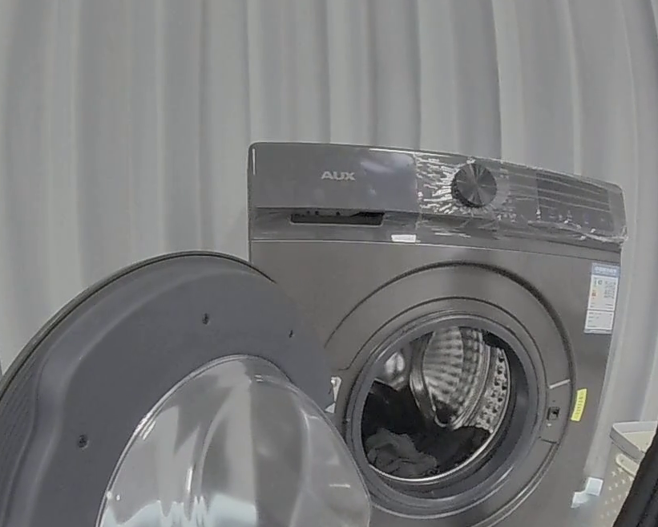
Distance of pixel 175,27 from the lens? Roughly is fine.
Somewhere near 92 centimetres.
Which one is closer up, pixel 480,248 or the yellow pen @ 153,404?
I can't see the yellow pen here.
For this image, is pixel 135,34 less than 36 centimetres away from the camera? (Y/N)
N
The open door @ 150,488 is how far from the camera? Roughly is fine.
It's about 23 centimetres away.
